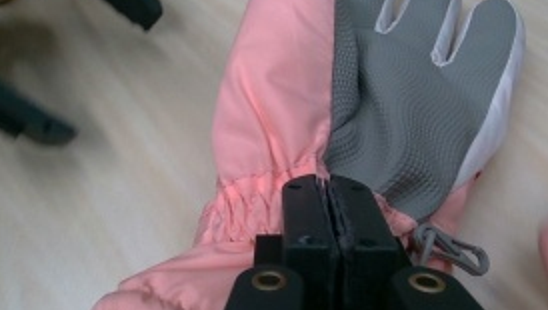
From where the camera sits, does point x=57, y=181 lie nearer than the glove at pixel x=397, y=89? no
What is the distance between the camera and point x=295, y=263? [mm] 76 mm
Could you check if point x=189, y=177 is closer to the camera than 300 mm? yes
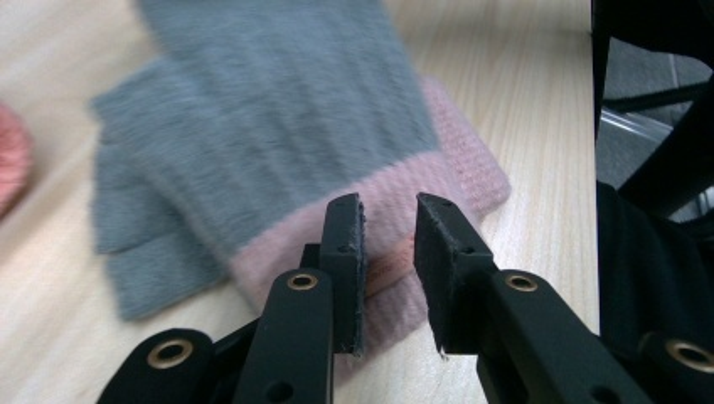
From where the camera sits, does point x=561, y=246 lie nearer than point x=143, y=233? no
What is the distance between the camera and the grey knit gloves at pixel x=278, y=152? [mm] 125 mm
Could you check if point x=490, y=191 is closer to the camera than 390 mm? yes
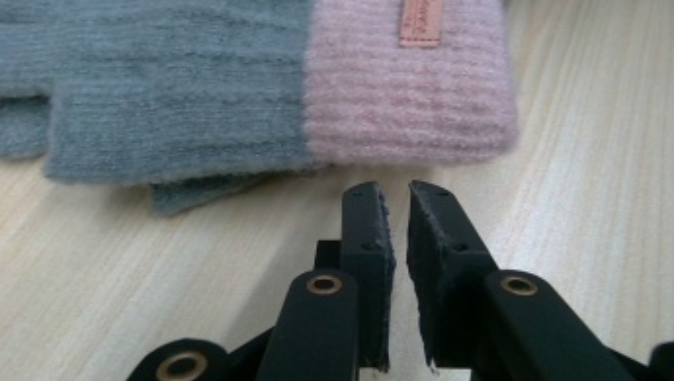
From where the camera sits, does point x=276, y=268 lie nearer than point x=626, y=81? yes
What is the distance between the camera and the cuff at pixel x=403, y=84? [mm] 106 mm
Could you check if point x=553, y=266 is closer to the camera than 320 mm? yes
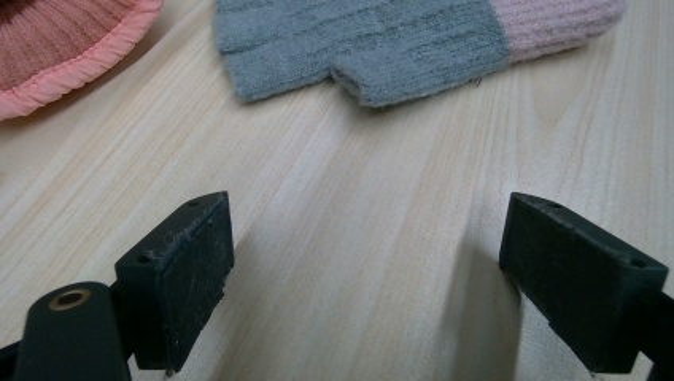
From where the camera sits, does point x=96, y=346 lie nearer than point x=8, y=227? yes
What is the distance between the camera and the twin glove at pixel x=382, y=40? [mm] 134 mm
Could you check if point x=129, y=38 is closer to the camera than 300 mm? yes
